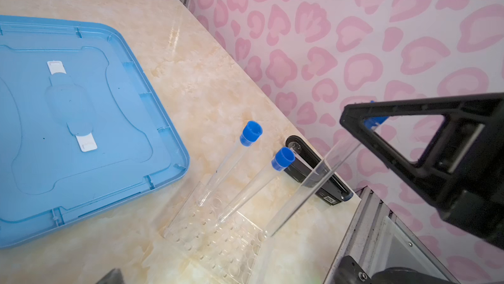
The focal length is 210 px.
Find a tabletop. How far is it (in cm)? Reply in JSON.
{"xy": [209, 69], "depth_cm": 50.0}
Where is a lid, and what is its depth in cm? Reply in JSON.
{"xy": [45, 118], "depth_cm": 28.1}
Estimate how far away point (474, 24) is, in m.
0.33
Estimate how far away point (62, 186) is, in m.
0.25
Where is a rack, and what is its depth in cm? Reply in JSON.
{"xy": [223, 253], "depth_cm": 29.2}
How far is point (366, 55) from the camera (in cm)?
43.2
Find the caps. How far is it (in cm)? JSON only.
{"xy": [250, 132], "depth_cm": 19.1}
